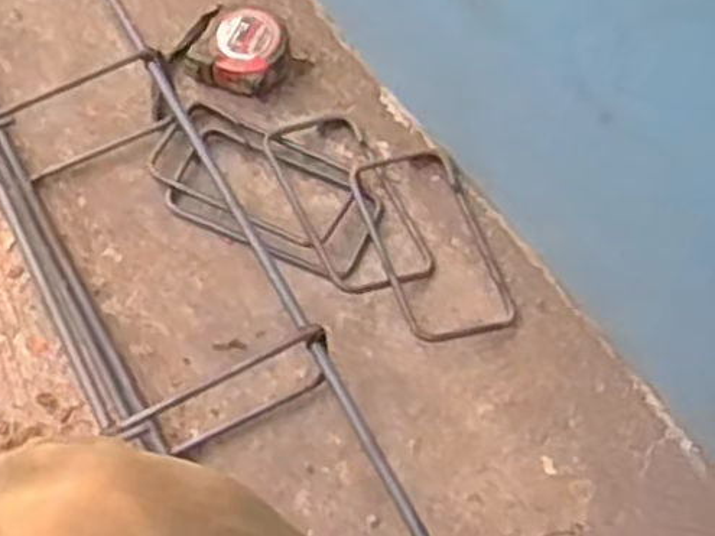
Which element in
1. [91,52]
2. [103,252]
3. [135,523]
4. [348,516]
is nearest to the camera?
[135,523]

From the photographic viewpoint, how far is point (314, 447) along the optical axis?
64.6cm

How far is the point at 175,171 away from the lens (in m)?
0.73

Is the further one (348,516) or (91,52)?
(91,52)

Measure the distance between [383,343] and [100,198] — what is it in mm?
235

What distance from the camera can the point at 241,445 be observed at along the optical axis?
25.27 inches

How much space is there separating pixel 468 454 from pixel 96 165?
34.3 cm

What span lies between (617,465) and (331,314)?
0.21 meters

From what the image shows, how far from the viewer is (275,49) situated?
74.4cm

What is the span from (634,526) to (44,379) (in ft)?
1.28

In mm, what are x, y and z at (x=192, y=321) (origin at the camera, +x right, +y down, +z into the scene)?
(-114, 37, 679)

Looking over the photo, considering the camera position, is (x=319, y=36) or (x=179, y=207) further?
(x=319, y=36)

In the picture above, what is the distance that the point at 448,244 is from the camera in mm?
716

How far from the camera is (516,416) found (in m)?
0.66

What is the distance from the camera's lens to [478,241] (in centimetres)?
71.5

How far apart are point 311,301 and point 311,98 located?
7.01 inches

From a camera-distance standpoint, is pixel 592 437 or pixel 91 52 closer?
pixel 592 437

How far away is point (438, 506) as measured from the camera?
634 millimetres

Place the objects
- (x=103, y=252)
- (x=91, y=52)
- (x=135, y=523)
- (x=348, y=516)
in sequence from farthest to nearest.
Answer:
(x=91, y=52), (x=103, y=252), (x=348, y=516), (x=135, y=523)

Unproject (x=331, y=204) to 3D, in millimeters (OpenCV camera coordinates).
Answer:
(-19, -46, 724)

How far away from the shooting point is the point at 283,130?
75.7cm

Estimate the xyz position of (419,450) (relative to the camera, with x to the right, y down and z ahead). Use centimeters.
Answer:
(4.0, 11.8, 64.8)

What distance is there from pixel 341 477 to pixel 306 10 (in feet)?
1.25
